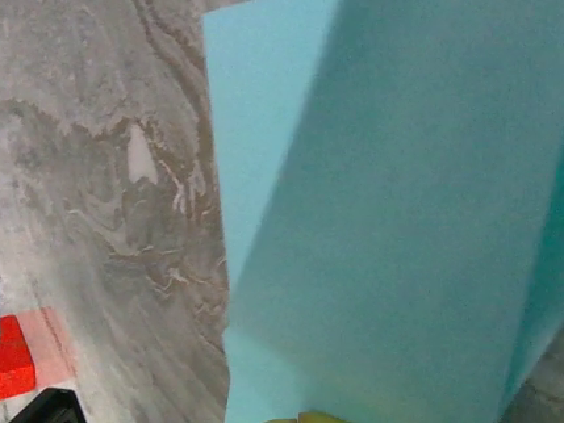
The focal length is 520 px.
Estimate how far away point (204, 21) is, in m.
0.109
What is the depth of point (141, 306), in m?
0.172
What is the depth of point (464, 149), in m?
0.064
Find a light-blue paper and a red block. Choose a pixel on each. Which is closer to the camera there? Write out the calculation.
Light-blue paper: pixel (446, 122), depth ≈ 6.5 cm
Red block: pixel (11, 361), depth ≈ 38.0 cm
Comparison: 6.5 < 38.0
Answer: light-blue paper
